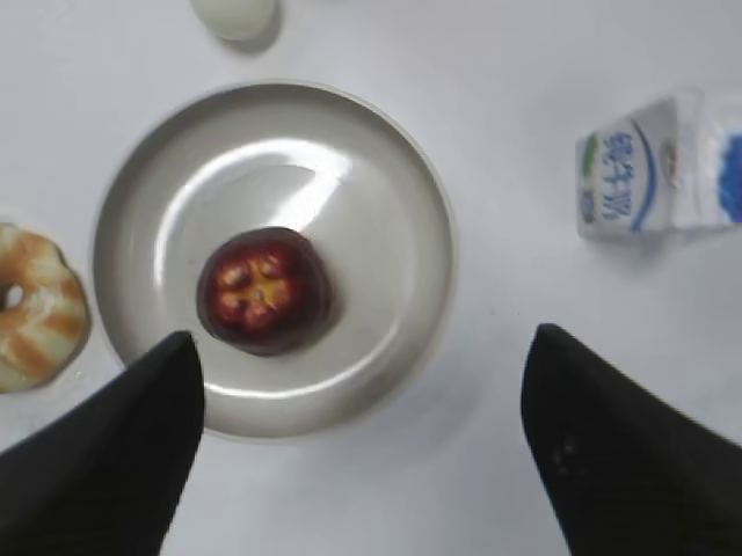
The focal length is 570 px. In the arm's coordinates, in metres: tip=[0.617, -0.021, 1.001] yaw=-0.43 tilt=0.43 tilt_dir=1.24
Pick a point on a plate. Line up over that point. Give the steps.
Plate: pixel (400, 173)
Where the gripper would land: (377, 300)
Error right in the image ~ 0.013 m
Error up in the image ~ 0.074 m
Image right, in the arm's axes = (cos(yaw), sin(yaw)) = (cos(-0.43), sin(-0.43)) = (0.909, -0.417)
Image up, in the arm's axes = (-sin(yaw), cos(yaw)) = (0.417, 0.909)
Move = error right * image right + error up * image up = 0.013 * (0.909, -0.417) + 0.074 * (0.417, 0.909) = (0.043, 0.062) m
New position = tip + move = (0.617, -0.021) + (0.043, 0.062) = (0.660, 0.041) m
Distance to move = sqrt(0.043**2 + 0.062**2) = 0.075 m
Lined up already (within 0.02 m)? 0.075 >= 0.02, so no
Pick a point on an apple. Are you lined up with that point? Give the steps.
Apple: pixel (262, 289)
Where the gripper would land: (377, 300)
Error right in the image ~ -0.056 m
Error up in the image ~ 0.011 m
Image right, in the arm's axes = (cos(yaw), sin(yaw)) = (cos(-0.43), sin(-0.43)) = (0.909, -0.417)
Image up, in the arm's axes = (-sin(yaw), cos(yaw)) = (0.417, 0.909)
Move = error right * image right + error up * image up = -0.056 * (0.909, -0.417) + 0.011 * (0.417, 0.909) = (-0.046, 0.033) m
New position = tip + move = (0.617, -0.021) + (-0.046, 0.033) = (0.571, 0.012) m
Distance to move = sqrt((-0.046)**2 + 0.033**2) = 0.057 m
Lined up (within 0.02 m)? 0.057 >= 0.02, so no
